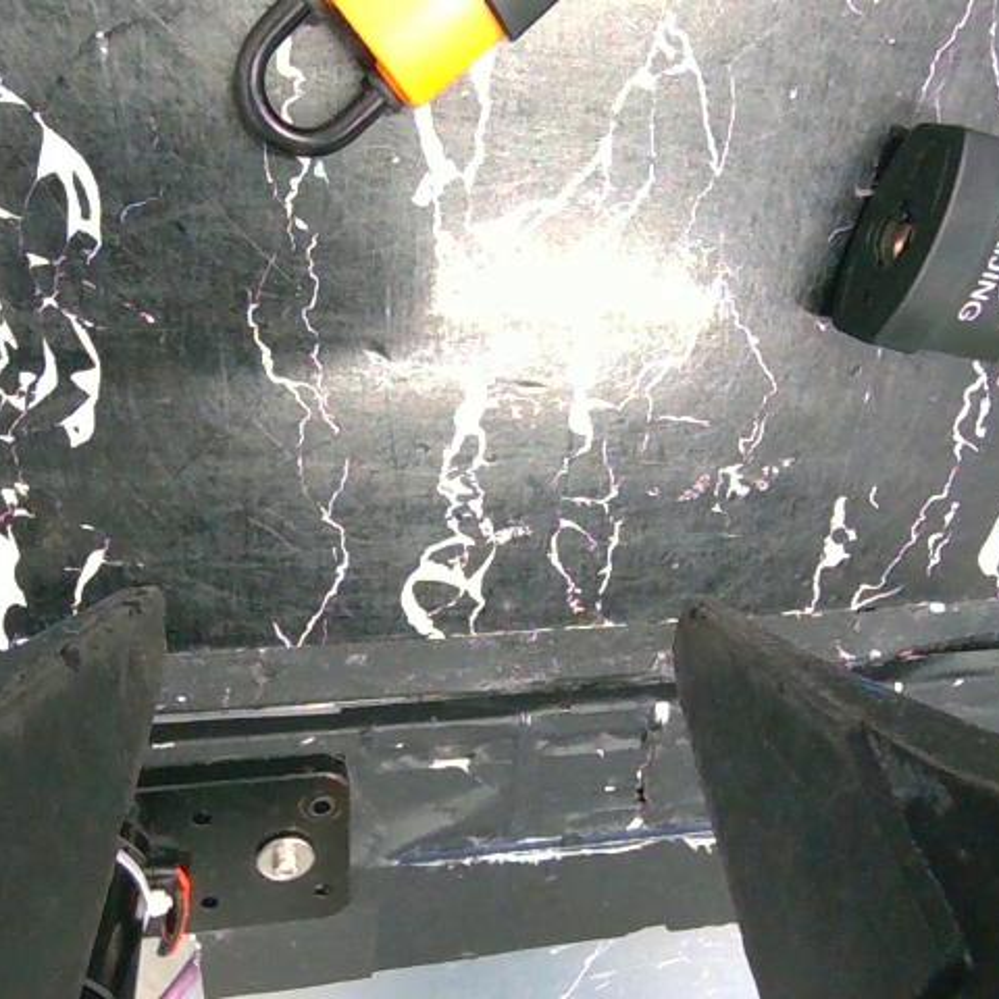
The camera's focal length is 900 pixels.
**Question:** What's the approach distance from the fingertips to the black padlock (centimetres)?
**Answer:** Around 11.5 centimeters.

**Question:** L/R offset to the black padlock from the tips (centimetres)?
**Answer:** 14.2 centimeters right.

